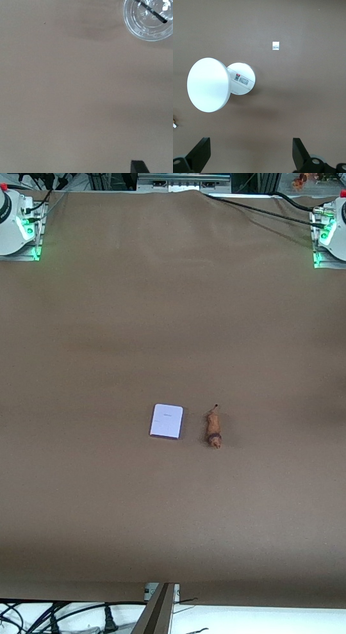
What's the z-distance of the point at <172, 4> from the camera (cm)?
40.8 cm
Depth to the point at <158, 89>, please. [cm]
60.4 cm
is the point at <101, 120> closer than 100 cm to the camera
yes
